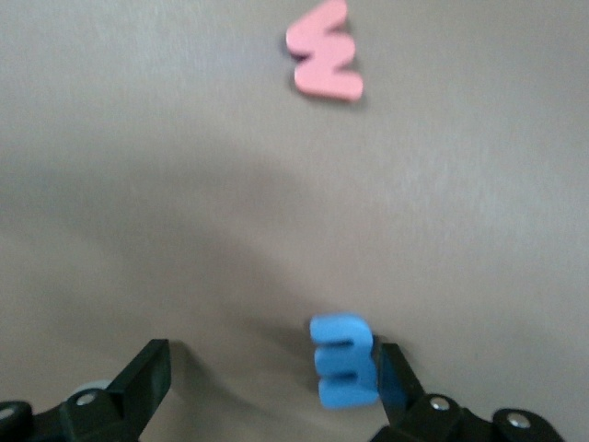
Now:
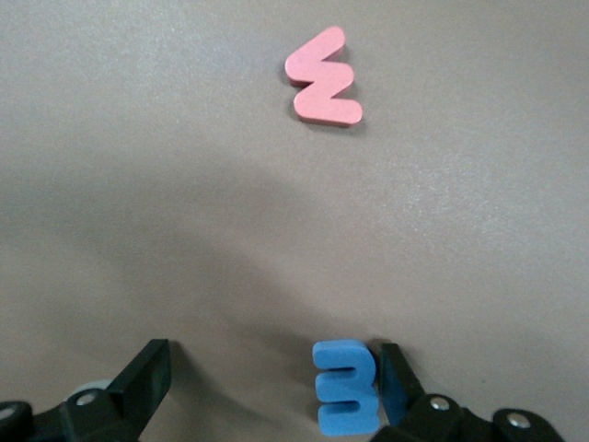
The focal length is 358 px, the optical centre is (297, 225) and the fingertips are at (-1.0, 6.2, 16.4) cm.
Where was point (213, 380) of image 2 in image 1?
[212, 372]
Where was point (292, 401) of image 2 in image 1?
[290, 391]
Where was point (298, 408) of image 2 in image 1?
[296, 398]
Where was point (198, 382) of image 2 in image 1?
[198, 373]
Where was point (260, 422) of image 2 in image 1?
[259, 413]
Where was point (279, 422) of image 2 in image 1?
[278, 413]
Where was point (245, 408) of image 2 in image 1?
[244, 399]
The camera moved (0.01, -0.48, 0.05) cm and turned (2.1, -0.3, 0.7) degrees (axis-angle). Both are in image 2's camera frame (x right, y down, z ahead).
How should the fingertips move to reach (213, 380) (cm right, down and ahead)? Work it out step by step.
Match in image 1: (212, 372)
Lens distortion: too large to triangulate
Depth: about 14.4 cm
Right of the camera = (x - centre x) * depth / focal length = (213 - 297) * 14.4 / 358 = -3.4 cm
Down from the camera = (y - centre y) * depth / focal length = (380 - 225) * 14.4 / 358 = 6.2 cm
Offset = (right, down, depth) - fingertips = (-3.4, 6.2, 14.4) - (-1.0, 6.2, 16.4) = (-2.4, 0.0, -2.0) cm
Is that point where the fingertips would close? maybe
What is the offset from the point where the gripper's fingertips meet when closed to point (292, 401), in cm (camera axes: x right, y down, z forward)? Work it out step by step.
Match in image 1: (290, 391)
Lens distortion: small
Corrected for the turn = (290, 391) rotated by (-2.1, 0.3, -0.7) degrees = (294, 407)
Shift in y = 407 - 401 = 6 px, too small to triangulate
Depth: about 14.4 cm
Right of the camera = (x - centre x) * depth / focal length = (292 - 297) * 14.4 / 358 = -0.2 cm
Down from the camera = (y - centre y) * depth / focal length = (401 - 225) * 14.4 / 358 = 7.1 cm
Offset = (right, down, depth) - fingertips = (-0.2, 7.1, 14.4) - (-1.0, 6.2, 16.4) = (0.8, 0.9, -2.0) cm
Is that point where the fingertips would close? yes
